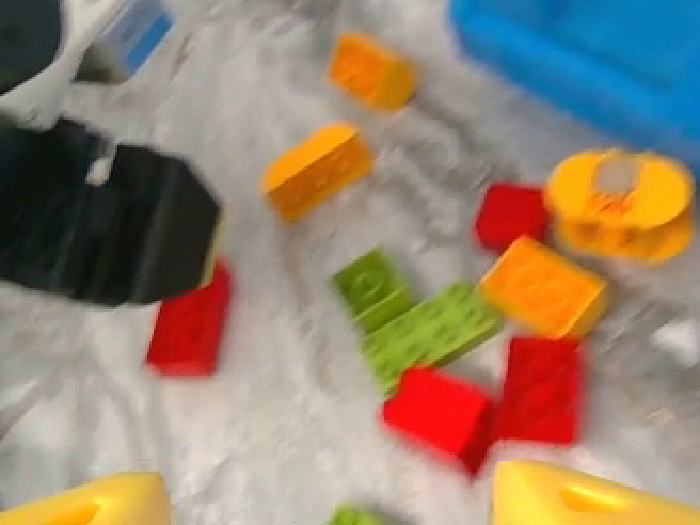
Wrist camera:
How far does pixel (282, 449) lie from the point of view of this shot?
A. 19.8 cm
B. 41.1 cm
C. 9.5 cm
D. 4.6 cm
B
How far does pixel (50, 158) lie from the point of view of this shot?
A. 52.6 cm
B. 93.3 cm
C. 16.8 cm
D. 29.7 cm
D
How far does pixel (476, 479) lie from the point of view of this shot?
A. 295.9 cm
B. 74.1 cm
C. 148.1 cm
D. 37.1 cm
D
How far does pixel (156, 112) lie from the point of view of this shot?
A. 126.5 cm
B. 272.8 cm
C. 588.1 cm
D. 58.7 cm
D
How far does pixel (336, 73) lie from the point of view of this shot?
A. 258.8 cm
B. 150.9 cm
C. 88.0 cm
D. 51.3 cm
D
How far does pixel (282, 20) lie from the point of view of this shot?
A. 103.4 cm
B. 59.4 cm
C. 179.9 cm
B
